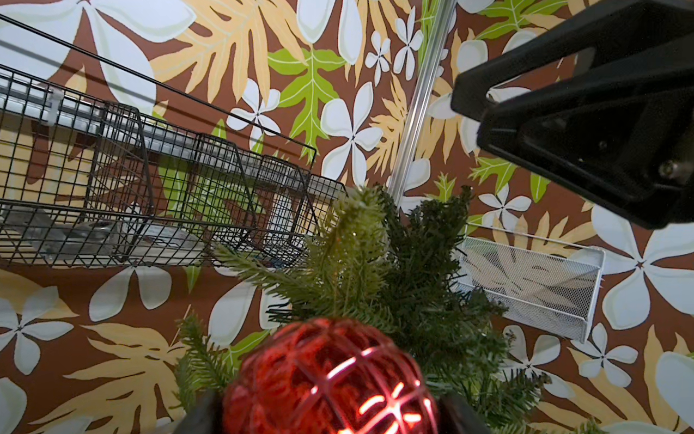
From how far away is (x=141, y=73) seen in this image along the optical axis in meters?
0.406

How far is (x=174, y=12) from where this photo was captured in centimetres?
41.7

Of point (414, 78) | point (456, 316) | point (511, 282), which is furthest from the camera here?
point (414, 78)

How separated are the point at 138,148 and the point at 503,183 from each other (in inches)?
27.93

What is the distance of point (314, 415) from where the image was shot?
7.0 centimetres

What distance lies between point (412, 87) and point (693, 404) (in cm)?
76.7

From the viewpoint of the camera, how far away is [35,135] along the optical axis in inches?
13.51

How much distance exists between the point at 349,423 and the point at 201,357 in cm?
19.6

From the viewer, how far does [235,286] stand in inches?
24.21

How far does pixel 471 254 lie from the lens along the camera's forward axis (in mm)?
841

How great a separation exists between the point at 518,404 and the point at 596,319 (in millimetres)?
603

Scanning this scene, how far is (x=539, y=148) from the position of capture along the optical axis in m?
0.135

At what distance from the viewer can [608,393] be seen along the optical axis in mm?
689

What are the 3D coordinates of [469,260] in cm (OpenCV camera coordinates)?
(27.5, 9.0, 84.3)

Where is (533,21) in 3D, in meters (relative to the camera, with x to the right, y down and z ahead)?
(0.407, -0.404, 0.814)

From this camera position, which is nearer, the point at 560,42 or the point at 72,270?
the point at 560,42

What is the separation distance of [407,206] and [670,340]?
0.542 meters

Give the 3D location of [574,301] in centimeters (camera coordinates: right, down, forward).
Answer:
(42.2, 14.7, 70.6)

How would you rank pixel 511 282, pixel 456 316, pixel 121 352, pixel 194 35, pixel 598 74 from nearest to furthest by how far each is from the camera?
1. pixel 598 74
2. pixel 456 316
3. pixel 194 35
4. pixel 121 352
5. pixel 511 282

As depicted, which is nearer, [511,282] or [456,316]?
[456,316]

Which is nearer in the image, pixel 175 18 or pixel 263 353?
pixel 263 353

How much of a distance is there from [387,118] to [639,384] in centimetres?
66.8

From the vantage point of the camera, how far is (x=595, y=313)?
2.322ft
